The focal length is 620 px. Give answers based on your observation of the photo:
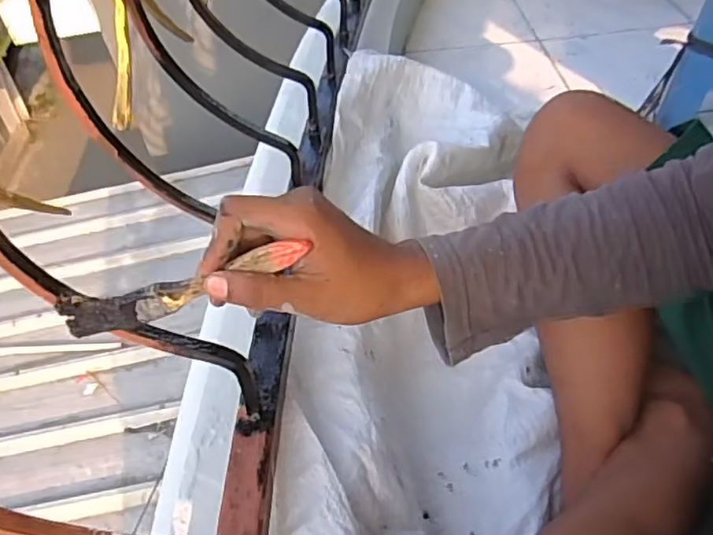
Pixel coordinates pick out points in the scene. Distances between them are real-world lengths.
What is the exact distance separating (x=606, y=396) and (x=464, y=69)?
0.774m

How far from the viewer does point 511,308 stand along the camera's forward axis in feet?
1.366

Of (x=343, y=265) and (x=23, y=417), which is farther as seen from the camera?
(x=23, y=417)

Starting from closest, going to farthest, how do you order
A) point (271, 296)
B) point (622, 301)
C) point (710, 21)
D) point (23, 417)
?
1. point (271, 296)
2. point (622, 301)
3. point (710, 21)
4. point (23, 417)

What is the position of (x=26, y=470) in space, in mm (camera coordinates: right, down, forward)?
(-977, 600, 1834)

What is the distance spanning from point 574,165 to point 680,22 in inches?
34.85

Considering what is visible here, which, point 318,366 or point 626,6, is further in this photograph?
point 626,6

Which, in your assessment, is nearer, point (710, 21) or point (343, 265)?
point (343, 265)

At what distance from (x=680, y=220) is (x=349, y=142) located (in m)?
0.451

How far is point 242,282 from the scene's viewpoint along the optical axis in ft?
1.163

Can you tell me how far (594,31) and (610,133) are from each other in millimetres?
754

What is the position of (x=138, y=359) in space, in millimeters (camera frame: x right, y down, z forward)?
(-731, 307, 2075)

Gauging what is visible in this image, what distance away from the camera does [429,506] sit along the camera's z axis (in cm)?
58.7

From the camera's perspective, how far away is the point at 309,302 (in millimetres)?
363

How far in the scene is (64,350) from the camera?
2.127 metres

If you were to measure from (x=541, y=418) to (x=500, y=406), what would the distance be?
1.58 inches

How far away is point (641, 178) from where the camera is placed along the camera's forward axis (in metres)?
0.431

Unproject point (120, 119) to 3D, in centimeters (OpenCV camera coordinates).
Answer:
(-19.7, -12.3, 51.7)

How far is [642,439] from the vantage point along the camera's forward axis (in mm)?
516

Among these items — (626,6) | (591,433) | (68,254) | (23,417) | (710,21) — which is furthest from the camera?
(68,254)

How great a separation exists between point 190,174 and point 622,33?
2009 millimetres

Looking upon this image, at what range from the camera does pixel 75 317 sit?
1.225 feet

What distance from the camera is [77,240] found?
255.5cm
